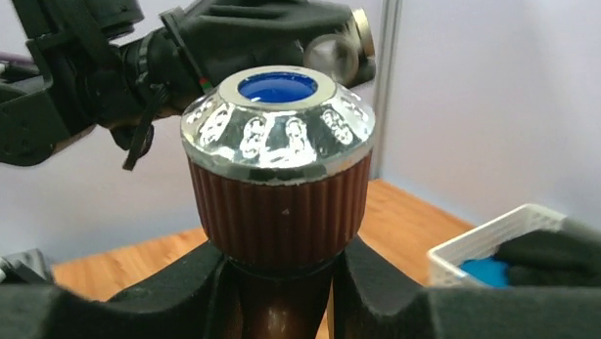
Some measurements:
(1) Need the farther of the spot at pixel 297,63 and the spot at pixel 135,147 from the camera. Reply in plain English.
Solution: The spot at pixel 135,147 is more distant.
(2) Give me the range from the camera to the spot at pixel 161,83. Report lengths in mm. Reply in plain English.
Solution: 260 millimeters.
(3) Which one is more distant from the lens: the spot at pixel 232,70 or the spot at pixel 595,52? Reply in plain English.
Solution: The spot at pixel 595,52 is the more distant one.
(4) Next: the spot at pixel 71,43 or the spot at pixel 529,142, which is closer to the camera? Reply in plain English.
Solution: The spot at pixel 71,43 is nearer the lens.
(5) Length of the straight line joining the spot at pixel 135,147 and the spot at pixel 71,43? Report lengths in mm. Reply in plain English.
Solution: Just about 75 millimeters.
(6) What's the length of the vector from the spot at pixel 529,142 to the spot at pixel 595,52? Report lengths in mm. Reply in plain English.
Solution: About 176 millimeters.
